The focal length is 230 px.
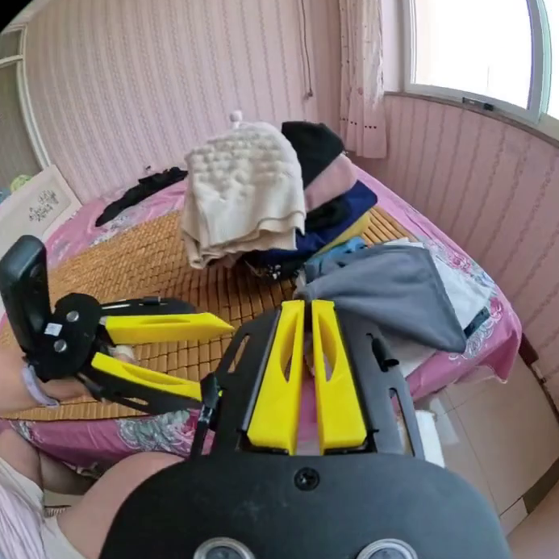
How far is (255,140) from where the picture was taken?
0.42 m

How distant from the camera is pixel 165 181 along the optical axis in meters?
1.40

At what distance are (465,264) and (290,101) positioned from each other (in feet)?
7.01

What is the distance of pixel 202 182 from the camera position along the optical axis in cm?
41.7

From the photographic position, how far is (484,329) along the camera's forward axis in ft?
1.14

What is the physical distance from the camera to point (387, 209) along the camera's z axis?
2.407 ft

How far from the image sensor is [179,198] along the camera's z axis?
1.18 metres

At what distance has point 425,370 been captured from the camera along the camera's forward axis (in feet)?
1.13

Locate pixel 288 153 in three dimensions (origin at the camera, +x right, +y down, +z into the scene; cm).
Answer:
(1.1, -23.0, 38.1)

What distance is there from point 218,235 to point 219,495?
36.8 centimetres

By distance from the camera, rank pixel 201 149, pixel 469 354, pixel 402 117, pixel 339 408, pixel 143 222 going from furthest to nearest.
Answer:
pixel 402 117, pixel 143 222, pixel 201 149, pixel 469 354, pixel 339 408

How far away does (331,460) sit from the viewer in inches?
1.67

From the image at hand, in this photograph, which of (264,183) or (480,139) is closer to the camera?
(264,183)

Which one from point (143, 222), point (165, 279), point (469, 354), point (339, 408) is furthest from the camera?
point (143, 222)

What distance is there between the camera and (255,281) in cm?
59.5

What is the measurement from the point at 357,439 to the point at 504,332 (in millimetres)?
579

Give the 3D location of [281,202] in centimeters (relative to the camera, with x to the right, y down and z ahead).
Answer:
(0.1, -12.3, 35.4)

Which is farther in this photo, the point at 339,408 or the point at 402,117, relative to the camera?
the point at 402,117

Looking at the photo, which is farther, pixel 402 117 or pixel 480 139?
pixel 402 117

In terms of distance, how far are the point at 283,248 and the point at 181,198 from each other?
1.04 meters

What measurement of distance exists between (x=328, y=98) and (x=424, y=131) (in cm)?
112.6

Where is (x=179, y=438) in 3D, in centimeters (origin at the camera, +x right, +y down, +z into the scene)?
(-19.2, 28.1, 32.8)

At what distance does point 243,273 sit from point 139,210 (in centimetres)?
102.4
